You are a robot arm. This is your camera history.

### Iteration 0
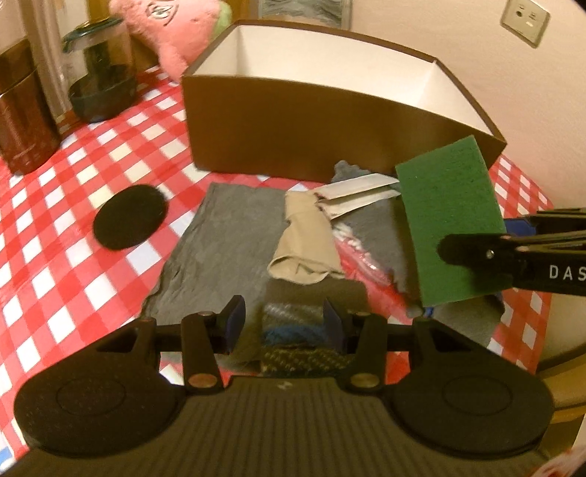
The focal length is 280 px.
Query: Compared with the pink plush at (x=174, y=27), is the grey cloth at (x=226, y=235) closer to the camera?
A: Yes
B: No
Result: A
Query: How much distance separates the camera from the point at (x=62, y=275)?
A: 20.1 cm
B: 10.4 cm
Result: A
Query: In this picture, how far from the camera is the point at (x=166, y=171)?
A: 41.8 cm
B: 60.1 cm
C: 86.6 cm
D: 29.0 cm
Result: D

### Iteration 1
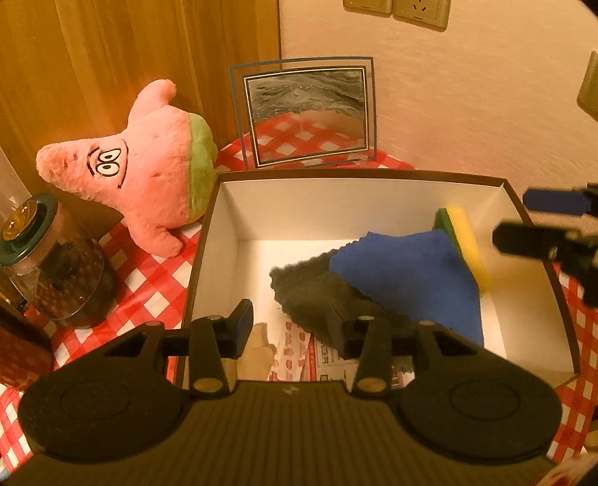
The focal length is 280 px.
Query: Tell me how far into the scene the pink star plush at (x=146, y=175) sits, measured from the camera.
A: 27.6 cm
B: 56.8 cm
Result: A
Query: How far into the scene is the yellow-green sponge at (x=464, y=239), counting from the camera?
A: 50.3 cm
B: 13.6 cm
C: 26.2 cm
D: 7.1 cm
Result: C
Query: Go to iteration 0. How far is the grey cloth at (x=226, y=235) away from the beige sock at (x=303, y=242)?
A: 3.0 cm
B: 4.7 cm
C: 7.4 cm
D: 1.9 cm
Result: C

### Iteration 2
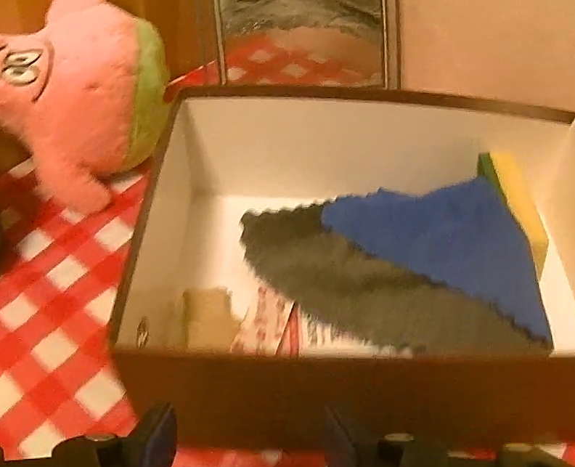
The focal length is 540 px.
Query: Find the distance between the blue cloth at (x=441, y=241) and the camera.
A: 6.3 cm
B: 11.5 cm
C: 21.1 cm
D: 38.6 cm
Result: D
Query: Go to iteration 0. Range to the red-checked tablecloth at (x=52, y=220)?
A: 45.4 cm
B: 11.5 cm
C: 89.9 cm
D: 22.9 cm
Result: D

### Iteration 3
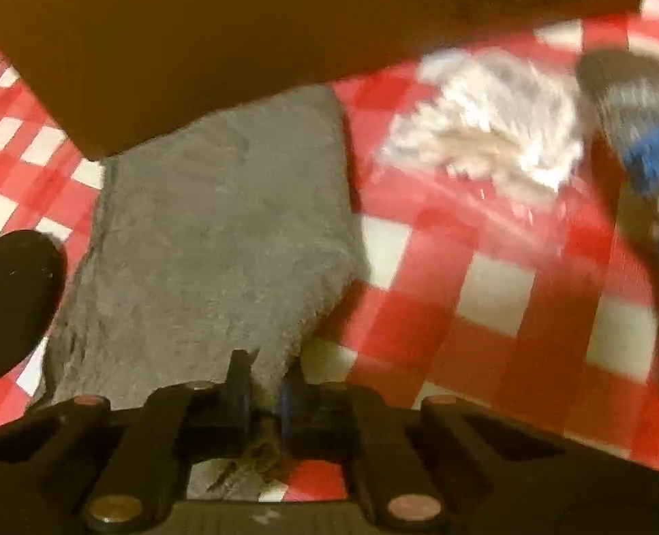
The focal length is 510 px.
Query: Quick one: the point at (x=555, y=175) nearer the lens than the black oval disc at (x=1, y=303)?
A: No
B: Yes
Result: B
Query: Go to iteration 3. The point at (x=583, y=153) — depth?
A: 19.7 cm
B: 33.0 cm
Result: A
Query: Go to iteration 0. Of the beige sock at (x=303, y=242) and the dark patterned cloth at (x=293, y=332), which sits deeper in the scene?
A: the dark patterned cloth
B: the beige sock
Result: B
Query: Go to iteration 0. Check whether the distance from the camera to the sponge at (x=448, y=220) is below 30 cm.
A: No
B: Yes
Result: B
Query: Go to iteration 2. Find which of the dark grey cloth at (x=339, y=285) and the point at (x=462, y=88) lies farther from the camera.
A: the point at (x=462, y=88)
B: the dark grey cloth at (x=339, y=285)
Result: A
